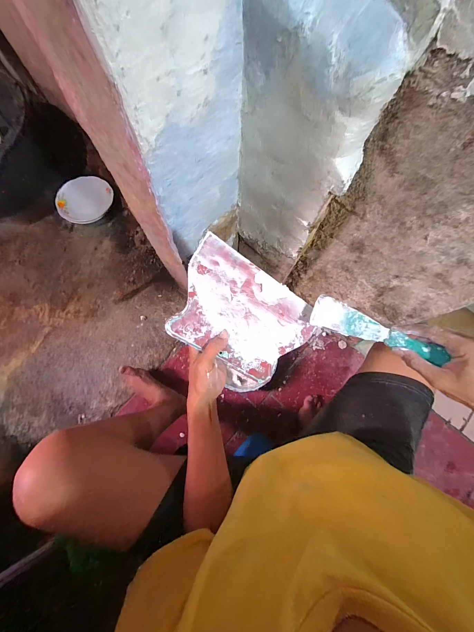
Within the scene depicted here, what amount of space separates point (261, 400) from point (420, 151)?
664 mm

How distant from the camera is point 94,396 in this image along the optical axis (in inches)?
28.73

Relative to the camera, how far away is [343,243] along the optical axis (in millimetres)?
503

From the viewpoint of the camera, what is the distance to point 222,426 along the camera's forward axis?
720mm

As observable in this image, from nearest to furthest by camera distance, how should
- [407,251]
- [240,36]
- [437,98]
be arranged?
[437,98]
[240,36]
[407,251]

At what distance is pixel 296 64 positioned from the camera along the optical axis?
275 millimetres

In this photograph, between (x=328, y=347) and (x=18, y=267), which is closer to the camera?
(x=328, y=347)

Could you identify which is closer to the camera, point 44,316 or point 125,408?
point 125,408

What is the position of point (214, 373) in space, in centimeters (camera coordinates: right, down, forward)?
(-3.1, 7.9, 34.5)

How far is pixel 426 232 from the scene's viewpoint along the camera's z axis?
0.372 metres

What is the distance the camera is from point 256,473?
0.358 meters

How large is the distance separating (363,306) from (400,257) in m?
0.197

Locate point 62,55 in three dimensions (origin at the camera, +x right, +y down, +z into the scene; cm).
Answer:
(-16.9, -25.3, 24.3)

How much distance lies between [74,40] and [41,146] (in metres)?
0.944

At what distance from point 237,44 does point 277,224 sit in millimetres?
276

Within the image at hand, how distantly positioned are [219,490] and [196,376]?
0.170 metres

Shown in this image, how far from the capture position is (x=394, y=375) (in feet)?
1.682

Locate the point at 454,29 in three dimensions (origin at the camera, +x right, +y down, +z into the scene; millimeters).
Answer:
(189, -248, 217)

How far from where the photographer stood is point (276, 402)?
0.760m

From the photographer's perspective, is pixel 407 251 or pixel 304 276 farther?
pixel 304 276

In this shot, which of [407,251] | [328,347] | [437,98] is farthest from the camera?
[328,347]

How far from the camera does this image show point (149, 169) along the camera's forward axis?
0.314 meters

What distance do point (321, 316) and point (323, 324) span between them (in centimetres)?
1.2
